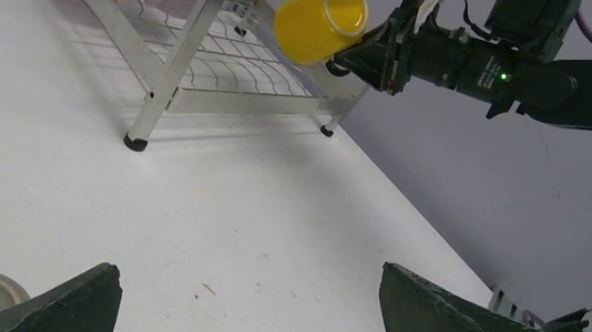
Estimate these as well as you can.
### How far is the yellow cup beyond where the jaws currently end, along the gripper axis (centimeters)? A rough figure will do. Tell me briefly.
About 41 centimeters.

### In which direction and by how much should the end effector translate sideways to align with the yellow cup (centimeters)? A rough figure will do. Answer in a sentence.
It's 8 centimeters to the right.

